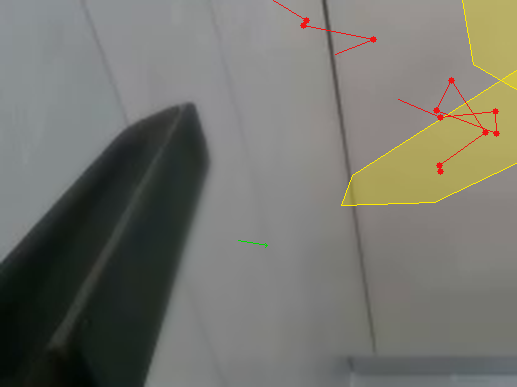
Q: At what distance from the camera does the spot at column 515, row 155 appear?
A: I'd say 59.2 cm.
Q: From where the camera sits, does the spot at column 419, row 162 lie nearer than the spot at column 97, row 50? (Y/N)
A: N.
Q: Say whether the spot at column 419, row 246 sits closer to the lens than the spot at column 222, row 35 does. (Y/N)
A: N.
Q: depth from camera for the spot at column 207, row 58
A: Approximately 41.1 cm.
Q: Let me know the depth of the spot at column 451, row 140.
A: Looks like 59.3 cm.
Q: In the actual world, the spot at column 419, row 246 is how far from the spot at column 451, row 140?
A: Best guess: 12.6 cm.
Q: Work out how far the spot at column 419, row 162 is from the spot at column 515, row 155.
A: They're about 7.5 cm apart.
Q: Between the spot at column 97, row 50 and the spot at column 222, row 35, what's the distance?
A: Approximately 13.9 cm.
